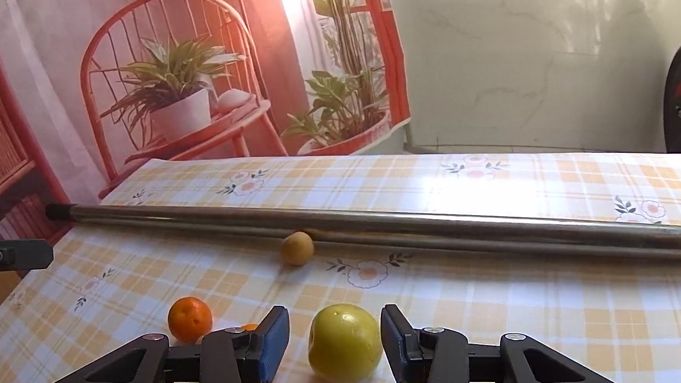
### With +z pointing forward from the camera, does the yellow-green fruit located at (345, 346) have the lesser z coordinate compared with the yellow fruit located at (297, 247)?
yes

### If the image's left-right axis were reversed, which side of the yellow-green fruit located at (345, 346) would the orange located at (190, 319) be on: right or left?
right

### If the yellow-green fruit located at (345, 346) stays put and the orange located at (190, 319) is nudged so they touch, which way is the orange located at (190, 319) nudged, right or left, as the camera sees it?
right

